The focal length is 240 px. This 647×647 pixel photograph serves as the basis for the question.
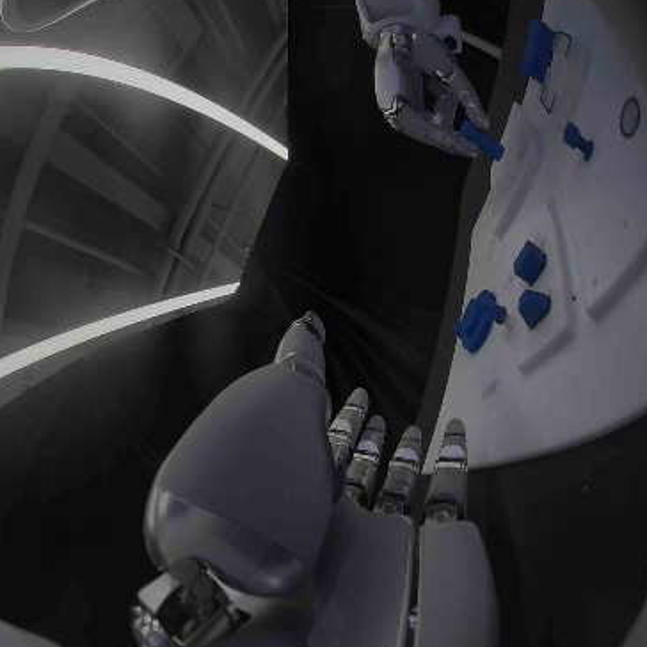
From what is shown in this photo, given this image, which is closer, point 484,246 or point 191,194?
point 484,246

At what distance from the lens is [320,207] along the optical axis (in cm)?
139.3

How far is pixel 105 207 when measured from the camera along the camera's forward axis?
1326 mm

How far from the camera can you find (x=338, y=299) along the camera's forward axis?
4.190 feet

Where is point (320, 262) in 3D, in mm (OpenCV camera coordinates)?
(-12, -278, 1355)

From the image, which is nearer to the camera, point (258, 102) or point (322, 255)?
point (322, 255)

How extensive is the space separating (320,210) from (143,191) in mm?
1511

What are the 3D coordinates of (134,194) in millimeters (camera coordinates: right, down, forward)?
(-1499, -892, 1474)

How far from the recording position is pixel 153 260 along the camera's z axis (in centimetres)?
194.8

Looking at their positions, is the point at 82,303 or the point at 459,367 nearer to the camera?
the point at 459,367

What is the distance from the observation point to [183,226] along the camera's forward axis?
1.920 metres

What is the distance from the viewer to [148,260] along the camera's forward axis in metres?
1.894

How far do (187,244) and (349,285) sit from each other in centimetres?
164.1

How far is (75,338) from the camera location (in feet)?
2.951

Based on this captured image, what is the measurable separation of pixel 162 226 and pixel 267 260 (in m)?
1.251

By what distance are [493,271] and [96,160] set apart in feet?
7.100

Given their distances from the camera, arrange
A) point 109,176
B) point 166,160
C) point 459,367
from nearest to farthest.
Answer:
point 459,367
point 109,176
point 166,160

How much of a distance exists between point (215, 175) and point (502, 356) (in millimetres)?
2487

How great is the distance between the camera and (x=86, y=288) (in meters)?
1.423

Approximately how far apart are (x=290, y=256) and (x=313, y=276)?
0.626 ft

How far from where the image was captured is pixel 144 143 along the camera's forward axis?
1.438 m

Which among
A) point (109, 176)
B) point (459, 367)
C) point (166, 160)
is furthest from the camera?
point (166, 160)

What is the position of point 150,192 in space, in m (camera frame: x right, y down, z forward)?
(-1.486, -0.973, 1.663)
